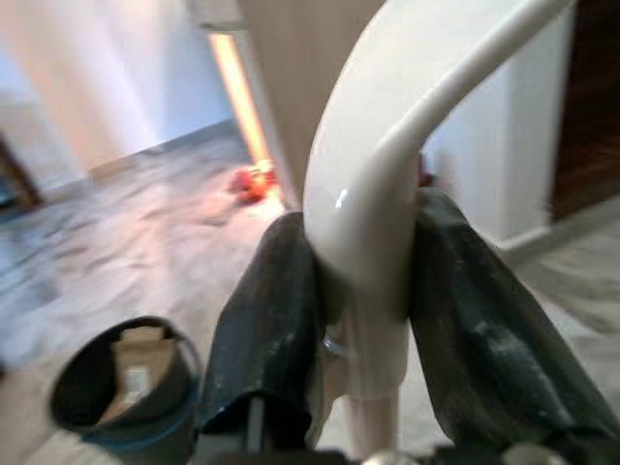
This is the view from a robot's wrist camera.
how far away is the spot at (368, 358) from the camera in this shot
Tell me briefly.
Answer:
Close to 0.092 metres.
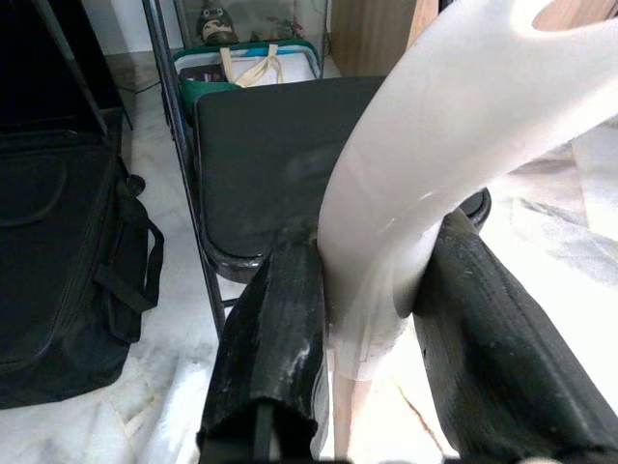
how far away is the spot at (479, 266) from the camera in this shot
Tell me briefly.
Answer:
Close to 0.062 metres.
